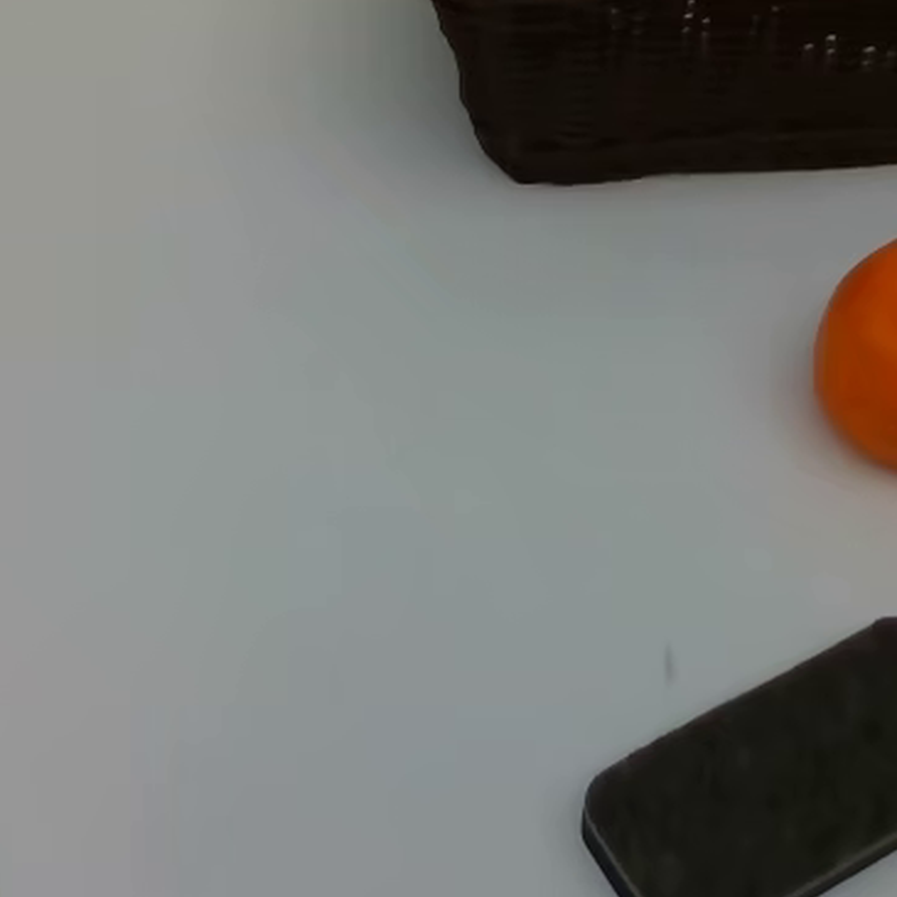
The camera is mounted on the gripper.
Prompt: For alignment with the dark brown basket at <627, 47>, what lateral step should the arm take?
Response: 5.1 cm to the right

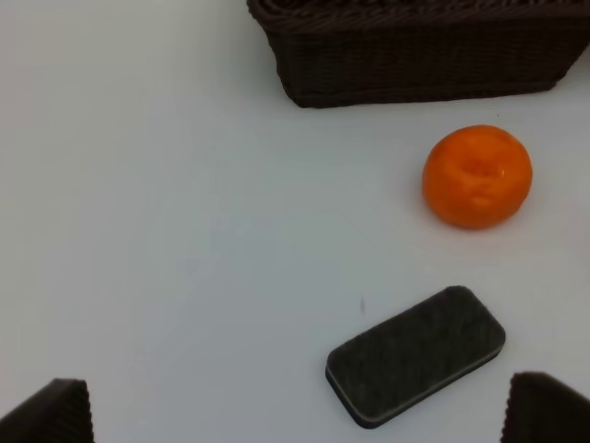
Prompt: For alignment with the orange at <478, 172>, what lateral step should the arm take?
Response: 13.4 cm to the right

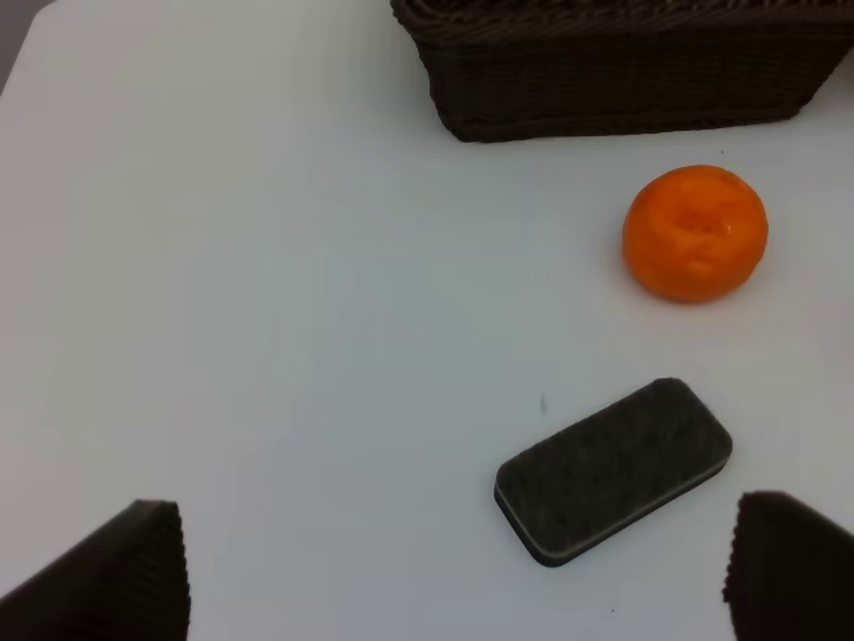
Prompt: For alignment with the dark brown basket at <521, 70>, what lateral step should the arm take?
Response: 4.8 cm to the right

